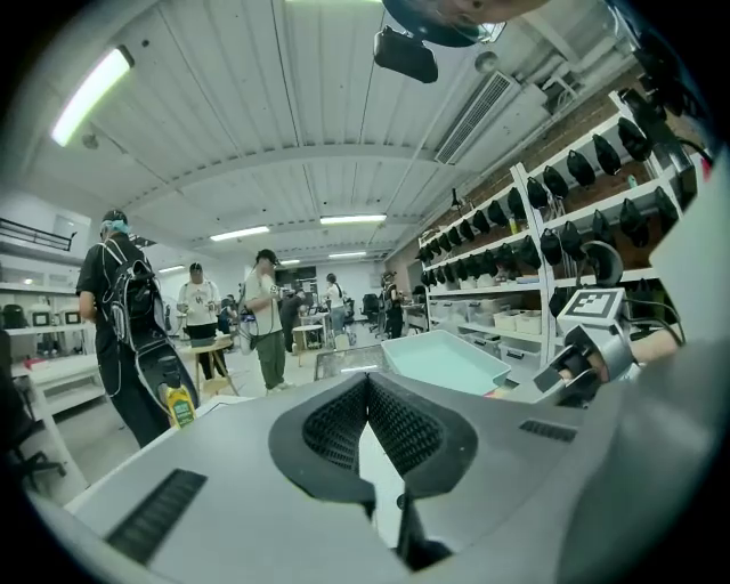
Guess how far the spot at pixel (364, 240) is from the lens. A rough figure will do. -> 504 centimetres
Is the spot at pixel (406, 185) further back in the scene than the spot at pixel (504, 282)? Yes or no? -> yes
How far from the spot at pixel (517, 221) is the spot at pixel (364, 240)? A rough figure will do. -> 405 centimetres
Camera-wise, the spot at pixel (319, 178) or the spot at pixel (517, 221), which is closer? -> the spot at pixel (517, 221)
